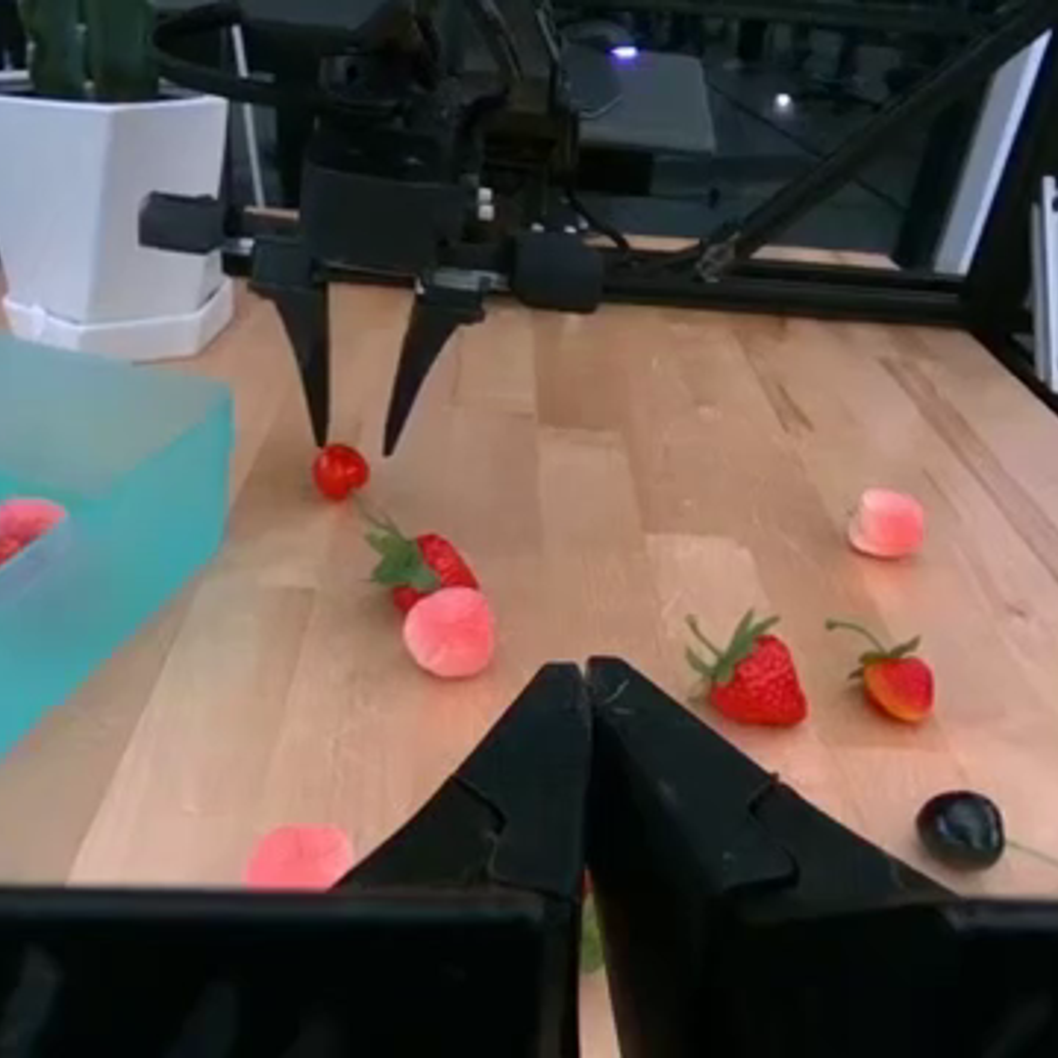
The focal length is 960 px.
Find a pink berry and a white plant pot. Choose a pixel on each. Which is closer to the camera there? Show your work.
Pink berry: at (451, 618), depth ≈ 34.3 cm
White plant pot: at (119, 298), depth ≈ 53.1 cm
Depths: 34.3 < 53.1
Answer: pink berry
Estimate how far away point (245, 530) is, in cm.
42.1
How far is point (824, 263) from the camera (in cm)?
75.2
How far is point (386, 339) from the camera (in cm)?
61.5
